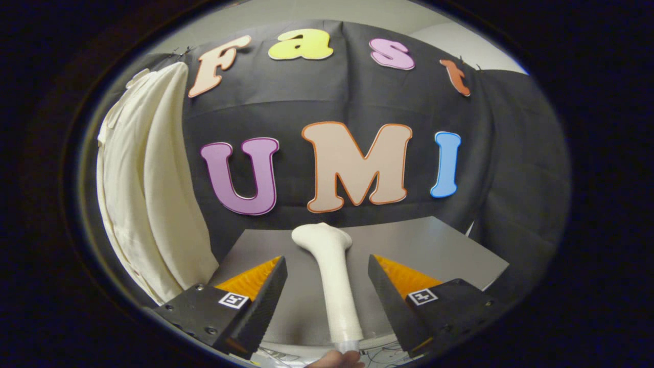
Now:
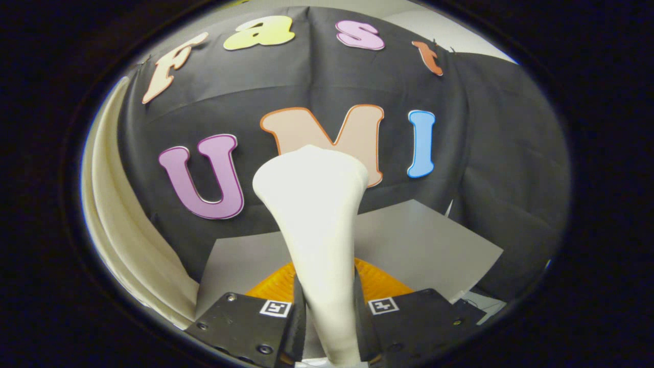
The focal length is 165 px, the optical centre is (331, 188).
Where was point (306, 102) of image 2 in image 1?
[343, 117]
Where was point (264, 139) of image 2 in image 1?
[304, 146]
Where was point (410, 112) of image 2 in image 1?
[436, 133]
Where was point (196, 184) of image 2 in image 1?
[233, 180]
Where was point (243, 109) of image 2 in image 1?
[287, 117]
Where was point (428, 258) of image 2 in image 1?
[438, 269]
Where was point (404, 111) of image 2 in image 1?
[431, 132]
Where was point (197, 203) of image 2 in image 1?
[231, 197]
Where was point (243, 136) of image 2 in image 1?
[285, 142]
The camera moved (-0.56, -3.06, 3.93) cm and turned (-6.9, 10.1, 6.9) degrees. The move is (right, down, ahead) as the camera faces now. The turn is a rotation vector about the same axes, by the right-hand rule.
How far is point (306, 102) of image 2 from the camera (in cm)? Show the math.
Match in image 1: (343, 117)
Lens distortion: too large to triangulate
Depth by eye ~ 36.9 cm
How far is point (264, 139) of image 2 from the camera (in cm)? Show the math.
Match in image 1: (304, 146)
Lens distortion: too large to triangulate
Depth by eye ~ 37.8 cm
